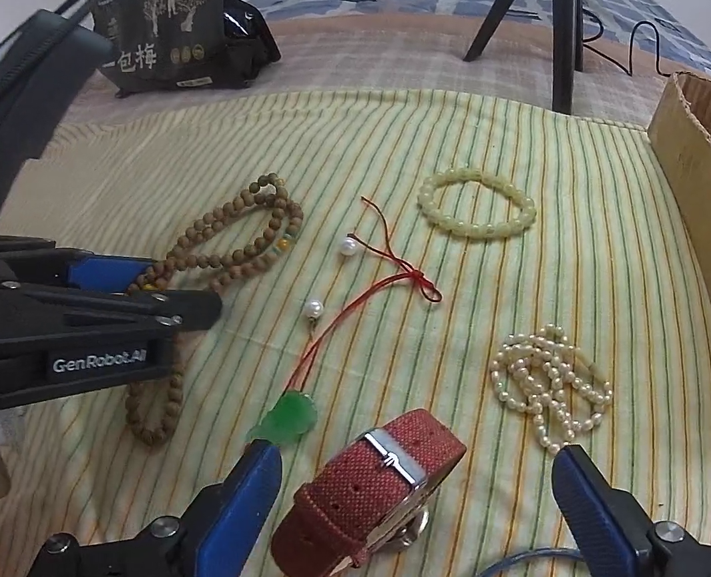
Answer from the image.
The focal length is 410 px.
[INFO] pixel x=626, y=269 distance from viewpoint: 173 millimetres
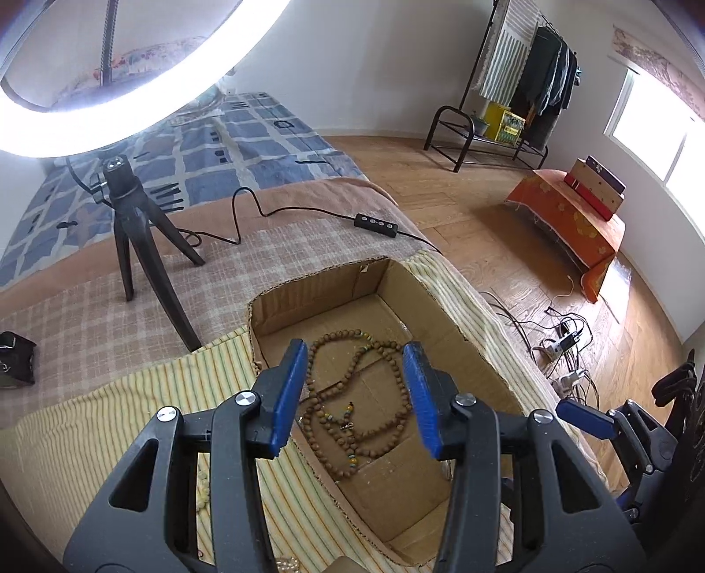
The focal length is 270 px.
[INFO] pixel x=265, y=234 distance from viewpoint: 372 millimetres
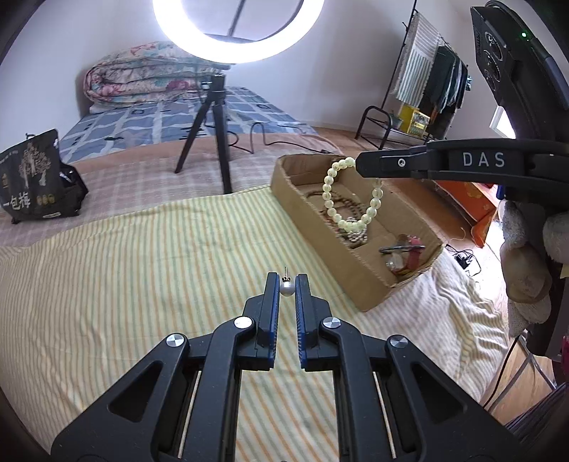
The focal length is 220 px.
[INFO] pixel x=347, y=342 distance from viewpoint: 67 millimetres
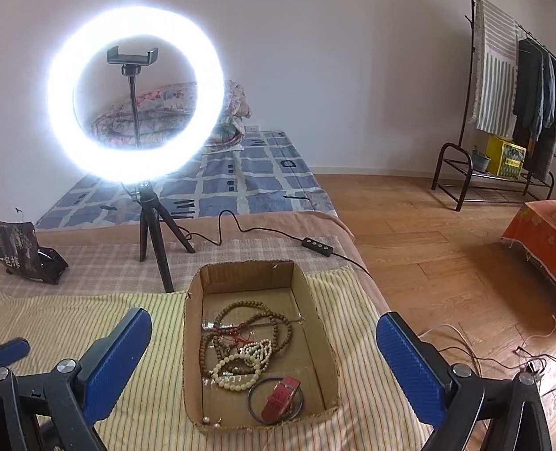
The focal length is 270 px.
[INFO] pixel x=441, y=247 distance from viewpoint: 1153 millimetres
